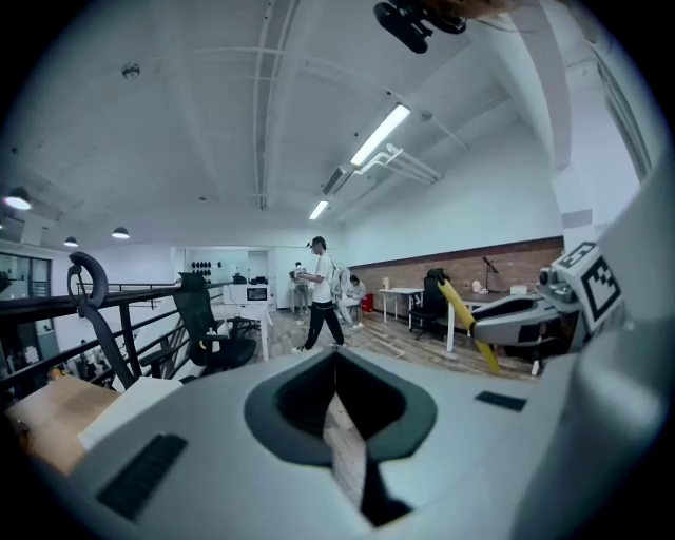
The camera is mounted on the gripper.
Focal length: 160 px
The range from the camera to the surface at (x=408, y=135) is 1.98 m.
Behind the surface at (x=349, y=150), at a greater camera distance, sits the surface at (x=224, y=215), by 1.57 m.
Out of the surface at (x=464, y=268) and the surface at (x=197, y=210), the one further from the camera is the surface at (x=197, y=210).
Looking through the camera, the surface at (x=481, y=247) is about 1.98 m away.
Looking through the camera, the surface at (x=451, y=154) is about 2.14 m away.
